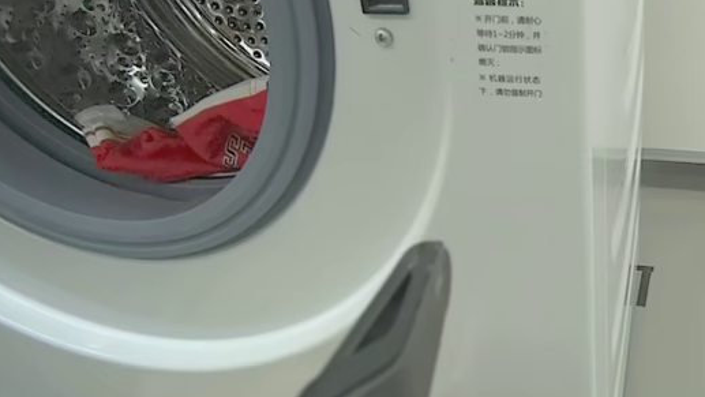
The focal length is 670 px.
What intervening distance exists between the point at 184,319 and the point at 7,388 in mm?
180

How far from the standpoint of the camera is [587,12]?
0.268 meters

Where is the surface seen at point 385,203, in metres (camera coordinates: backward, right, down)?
(-0.369, 0.017, 0.003)

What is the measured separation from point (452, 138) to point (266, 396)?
23.8 cm

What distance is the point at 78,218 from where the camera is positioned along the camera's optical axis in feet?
1.535

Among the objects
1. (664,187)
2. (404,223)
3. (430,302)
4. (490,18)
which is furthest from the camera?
(664,187)

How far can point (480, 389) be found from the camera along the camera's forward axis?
0.393m

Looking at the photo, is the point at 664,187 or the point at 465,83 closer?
the point at 465,83

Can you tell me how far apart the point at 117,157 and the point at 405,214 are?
22.1cm

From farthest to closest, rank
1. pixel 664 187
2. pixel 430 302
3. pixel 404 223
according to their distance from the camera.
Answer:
pixel 664 187, pixel 404 223, pixel 430 302

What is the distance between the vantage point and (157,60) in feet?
2.445

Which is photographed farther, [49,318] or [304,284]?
[49,318]

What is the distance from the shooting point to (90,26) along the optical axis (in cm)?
72.5

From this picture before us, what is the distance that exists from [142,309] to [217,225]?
105 millimetres

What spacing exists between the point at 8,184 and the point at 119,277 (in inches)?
3.25

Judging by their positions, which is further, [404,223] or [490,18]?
[404,223]

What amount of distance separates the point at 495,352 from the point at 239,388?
0.184 m

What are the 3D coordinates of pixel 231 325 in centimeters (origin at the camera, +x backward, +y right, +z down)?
(-46.4, -7.6, 8.2)

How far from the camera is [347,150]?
0.365 meters

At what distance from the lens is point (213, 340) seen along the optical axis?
476mm

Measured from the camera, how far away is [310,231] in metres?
0.401

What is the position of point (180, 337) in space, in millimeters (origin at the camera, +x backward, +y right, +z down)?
(-487, -111, 93)

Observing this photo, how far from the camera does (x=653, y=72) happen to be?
83.6 cm
